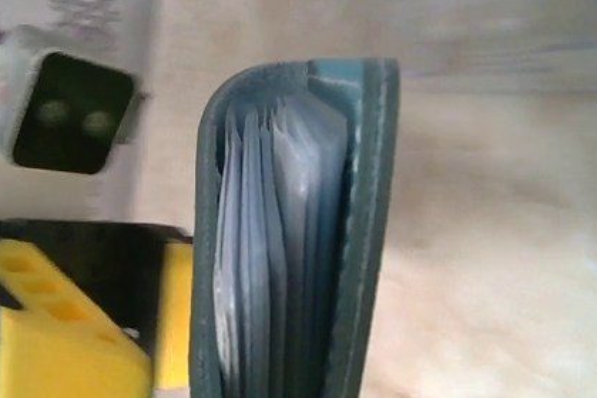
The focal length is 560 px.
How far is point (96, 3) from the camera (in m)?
0.64
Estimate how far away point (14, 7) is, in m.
0.61
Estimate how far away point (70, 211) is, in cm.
21.1
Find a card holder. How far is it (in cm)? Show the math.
Location: (295, 134)
Endpoints: (192, 306), (370, 319)
Size in the image = √((370 - 192)² + (319 - 306)²) = 178 px
Physical size ≈ 2.2 cm
Distance = focal length · physical size / size in the image = 560 · 2.2 / 178 = 6.9 cm
